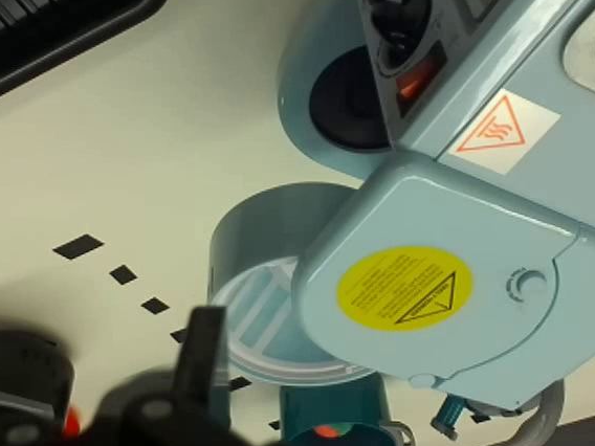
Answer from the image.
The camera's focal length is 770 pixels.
- the yellow round sticker width: 6.3 cm.
- range to the yellow round sticker: 36.6 cm.
